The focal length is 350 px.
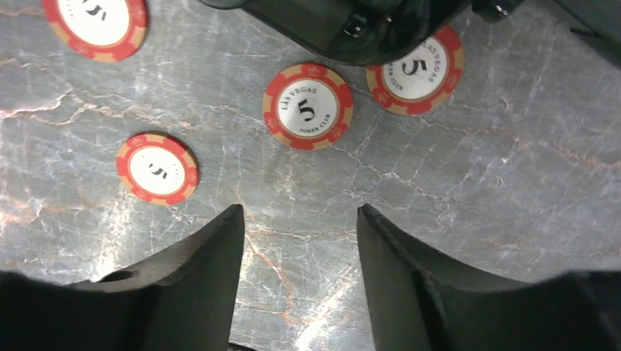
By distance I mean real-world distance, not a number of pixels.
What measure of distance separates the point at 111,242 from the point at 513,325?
0.669 ft

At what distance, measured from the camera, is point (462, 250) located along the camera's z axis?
0.196m

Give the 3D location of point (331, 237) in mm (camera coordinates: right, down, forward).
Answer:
(12, 34, 191)

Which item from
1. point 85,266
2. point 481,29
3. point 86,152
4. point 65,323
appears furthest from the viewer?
point 85,266

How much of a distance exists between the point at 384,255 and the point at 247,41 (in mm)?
99

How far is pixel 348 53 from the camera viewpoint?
125 millimetres

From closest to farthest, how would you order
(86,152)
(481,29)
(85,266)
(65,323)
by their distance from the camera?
(65,323) → (481,29) → (86,152) → (85,266)

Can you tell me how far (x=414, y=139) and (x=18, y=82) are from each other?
7.07 inches

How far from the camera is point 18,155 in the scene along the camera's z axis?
0.166 meters

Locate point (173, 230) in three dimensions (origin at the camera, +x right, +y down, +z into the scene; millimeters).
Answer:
(-75, 30, 189)

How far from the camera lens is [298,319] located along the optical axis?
22.6 centimetres

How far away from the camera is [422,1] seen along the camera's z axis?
101 mm

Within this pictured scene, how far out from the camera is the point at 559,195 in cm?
17.8

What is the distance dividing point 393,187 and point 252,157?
0.072 meters

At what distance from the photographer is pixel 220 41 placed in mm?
140

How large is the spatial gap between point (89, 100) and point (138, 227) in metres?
0.072

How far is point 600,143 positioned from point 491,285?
0.149 metres

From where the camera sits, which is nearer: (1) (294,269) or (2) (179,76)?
(2) (179,76)

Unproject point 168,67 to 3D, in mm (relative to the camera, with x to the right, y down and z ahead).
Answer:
(-61, -46, 145)

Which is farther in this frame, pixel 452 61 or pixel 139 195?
pixel 139 195

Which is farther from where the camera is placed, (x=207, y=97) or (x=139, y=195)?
(x=139, y=195)

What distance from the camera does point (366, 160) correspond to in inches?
6.60

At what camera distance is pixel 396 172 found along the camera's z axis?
0.171m
